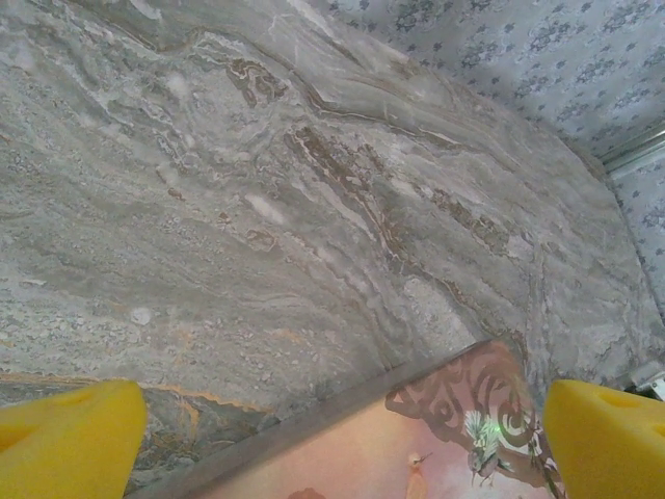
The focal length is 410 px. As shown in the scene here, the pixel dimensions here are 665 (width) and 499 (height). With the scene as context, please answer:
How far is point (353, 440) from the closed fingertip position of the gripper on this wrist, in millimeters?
100

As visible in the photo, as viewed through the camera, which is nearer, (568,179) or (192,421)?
(192,421)

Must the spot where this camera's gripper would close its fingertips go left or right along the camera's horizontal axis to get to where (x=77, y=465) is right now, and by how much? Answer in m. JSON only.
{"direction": "left", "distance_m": 0.047}

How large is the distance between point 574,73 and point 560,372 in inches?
16.61

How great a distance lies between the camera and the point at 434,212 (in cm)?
41.2

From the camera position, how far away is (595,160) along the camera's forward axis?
73.3cm

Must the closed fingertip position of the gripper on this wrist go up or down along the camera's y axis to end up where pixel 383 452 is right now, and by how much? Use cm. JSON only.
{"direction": "down", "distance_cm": 5.8}

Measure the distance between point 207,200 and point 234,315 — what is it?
0.266 feet

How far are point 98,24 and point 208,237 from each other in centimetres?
16.9

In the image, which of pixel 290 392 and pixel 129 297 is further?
pixel 290 392

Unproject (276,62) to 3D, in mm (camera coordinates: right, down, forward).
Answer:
(-54, -168, 364)

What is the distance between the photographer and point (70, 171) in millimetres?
236

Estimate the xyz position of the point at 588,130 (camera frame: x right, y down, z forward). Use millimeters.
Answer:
(437, -208, 703)

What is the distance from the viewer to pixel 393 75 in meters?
0.461

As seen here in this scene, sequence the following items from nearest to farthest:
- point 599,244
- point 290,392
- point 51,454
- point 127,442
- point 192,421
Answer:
point 51,454 < point 127,442 < point 192,421 < point 290,392 < point 599,244

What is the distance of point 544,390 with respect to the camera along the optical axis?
1.336 feet

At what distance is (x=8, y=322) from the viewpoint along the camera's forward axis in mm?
196

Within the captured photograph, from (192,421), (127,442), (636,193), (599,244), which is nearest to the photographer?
(127,442)

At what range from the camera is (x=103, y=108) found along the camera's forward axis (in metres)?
0.260

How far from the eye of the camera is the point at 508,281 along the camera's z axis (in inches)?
17.34

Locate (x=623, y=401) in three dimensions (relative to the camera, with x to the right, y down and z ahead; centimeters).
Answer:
(5.5, 2.9, 7.8)

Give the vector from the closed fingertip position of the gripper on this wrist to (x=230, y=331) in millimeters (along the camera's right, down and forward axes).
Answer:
(-68, 15, 161)

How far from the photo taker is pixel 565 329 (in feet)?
1.541

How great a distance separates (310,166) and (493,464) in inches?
9.71

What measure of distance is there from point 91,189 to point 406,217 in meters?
0.256

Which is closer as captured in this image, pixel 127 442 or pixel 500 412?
pixel 127 442

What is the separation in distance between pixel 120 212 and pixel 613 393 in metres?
0.252
